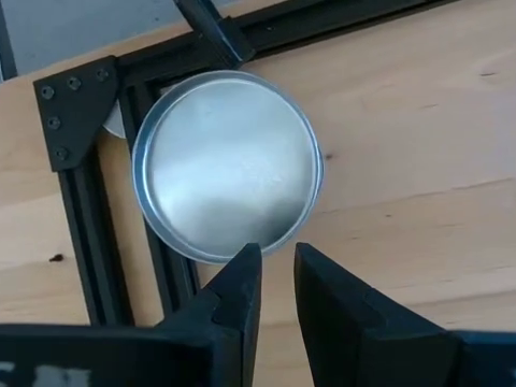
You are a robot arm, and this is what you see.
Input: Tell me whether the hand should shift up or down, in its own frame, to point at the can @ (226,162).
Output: up
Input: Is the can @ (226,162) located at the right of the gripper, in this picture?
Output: no
